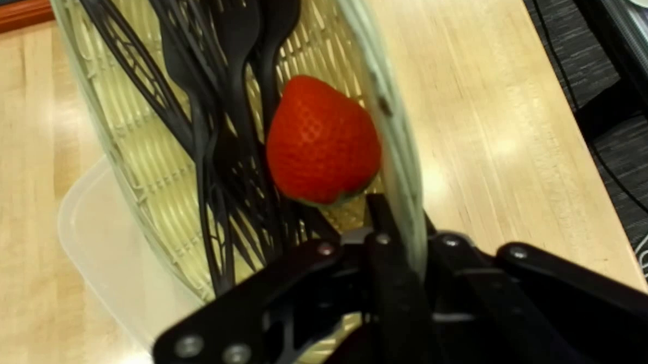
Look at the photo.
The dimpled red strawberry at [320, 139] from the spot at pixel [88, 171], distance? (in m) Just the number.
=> 0.338
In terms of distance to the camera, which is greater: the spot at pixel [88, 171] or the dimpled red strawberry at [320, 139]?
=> spot at pixel [88, 171]
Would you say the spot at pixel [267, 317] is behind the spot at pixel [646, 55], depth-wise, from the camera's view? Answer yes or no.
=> No.
